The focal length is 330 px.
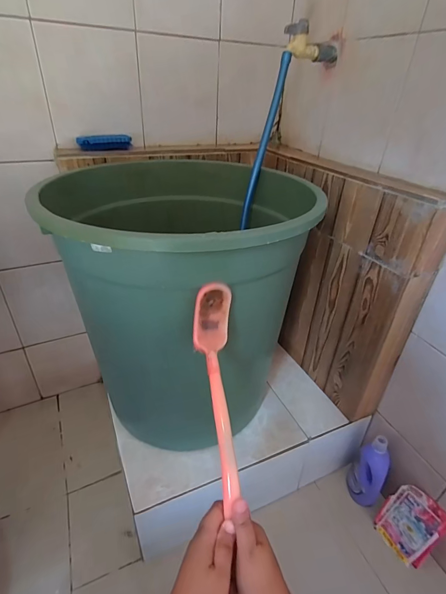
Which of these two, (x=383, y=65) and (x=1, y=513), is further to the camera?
(x=1, y=513)

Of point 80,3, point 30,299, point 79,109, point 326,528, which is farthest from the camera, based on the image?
point 30,299

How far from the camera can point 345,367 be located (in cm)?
76.0

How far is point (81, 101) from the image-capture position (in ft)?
2.322

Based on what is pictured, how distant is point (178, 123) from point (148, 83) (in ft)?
0.353

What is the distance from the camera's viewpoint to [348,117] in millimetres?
724

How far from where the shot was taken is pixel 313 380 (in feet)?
2.902

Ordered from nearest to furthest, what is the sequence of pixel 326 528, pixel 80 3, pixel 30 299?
pixel 80 3 < pixel 326 528 < pixel 30 299

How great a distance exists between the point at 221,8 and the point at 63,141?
463 millimetres

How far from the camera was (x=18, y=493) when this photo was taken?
81.2 centimetres

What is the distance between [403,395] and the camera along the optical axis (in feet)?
2.384

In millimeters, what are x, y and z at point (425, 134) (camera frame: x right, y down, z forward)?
(358, -288, 578)

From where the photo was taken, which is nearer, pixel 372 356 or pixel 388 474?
pixel 372 356

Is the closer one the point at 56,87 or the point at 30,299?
the point at 56,87

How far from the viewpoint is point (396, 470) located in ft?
2.517

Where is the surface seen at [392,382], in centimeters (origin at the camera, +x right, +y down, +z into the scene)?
(38.6, 19.4, 74.4)

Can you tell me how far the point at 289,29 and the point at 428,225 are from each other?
1.583 ft

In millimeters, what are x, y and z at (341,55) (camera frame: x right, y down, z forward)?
(254, -517, 700)

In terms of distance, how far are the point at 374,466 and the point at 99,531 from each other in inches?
25.42

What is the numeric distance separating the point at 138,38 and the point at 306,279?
0.650m

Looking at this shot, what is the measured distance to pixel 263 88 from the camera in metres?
0.858

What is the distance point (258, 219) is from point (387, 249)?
0.931ft

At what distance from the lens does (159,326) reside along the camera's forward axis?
1.731 feet
